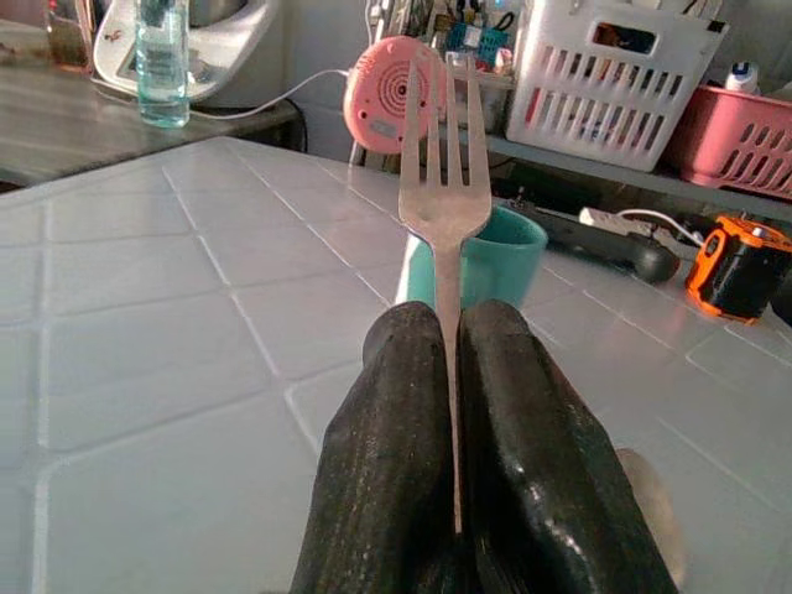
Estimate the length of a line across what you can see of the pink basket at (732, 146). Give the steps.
Actual size ≈ 12.6 cm
Edges: (725, 187), (742, 92)
Size in pixels = √((742 − 725)² + (187 − 92)²) = 97 px
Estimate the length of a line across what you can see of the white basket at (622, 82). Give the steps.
Actual size ≈ 23.0 cm
Edges: (516, 58), (689, 97)
Size in pixels = √((689 − 516)² + (97 − 58)²) = 177 px
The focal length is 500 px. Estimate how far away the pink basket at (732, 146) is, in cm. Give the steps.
Depth = focal length × actual size ÷ size in pixels = 500 × 12.6 ÷ 97 = 64.9 cm
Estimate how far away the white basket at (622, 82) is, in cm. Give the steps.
Depth = focal length × actual size ÷ size in pixels = 500 × 23.0 ÷ 177 = 65.0 cm
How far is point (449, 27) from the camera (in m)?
0.847
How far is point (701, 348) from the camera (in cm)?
42.6
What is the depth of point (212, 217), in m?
0.464
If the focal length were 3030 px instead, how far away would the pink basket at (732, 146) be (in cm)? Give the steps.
Depth = focal length × actual size ÷ size in pixels = 3030 × 12.6 ÷ 97 = 393.6 cm
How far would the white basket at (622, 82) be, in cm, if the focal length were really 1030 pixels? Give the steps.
Depth = focal length × actual size ÷ size in pixels = 1030 × 23.0 ÷ 177 = 133.8 cm
